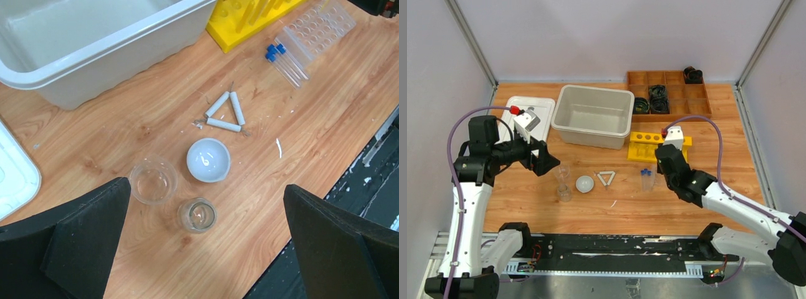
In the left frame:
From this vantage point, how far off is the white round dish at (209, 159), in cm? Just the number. 39.7
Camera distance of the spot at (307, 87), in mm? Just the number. 475
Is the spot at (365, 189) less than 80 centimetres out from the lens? yep
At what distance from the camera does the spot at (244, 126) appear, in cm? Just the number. 43.7
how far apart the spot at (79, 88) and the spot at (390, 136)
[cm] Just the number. 52.8
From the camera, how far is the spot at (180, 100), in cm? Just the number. 42.7
